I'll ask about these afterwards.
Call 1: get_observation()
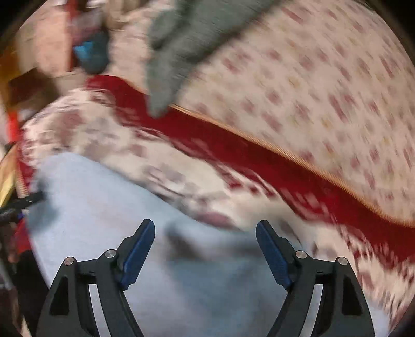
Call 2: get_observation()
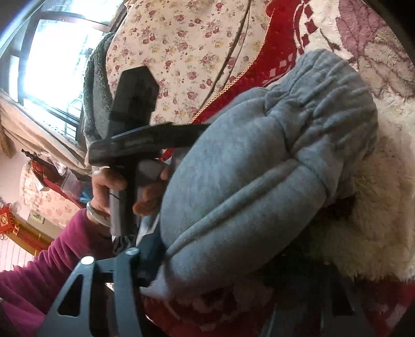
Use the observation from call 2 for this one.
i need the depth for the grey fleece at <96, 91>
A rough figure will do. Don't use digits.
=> forty-nine centimetres
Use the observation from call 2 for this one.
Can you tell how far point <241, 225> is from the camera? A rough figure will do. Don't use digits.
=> seven centimetres
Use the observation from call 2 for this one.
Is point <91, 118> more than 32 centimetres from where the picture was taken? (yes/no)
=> yes
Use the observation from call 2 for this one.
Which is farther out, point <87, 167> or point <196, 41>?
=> point <87, 167>
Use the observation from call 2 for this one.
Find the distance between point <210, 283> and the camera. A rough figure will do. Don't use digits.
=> seven centimetres
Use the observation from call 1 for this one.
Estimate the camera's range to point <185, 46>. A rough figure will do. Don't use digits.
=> twenty-nine centimetres
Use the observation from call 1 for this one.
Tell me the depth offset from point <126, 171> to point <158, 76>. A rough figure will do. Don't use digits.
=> ten centimetres
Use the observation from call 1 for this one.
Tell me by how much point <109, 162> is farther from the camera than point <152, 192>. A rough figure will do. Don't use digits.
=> six centimetres
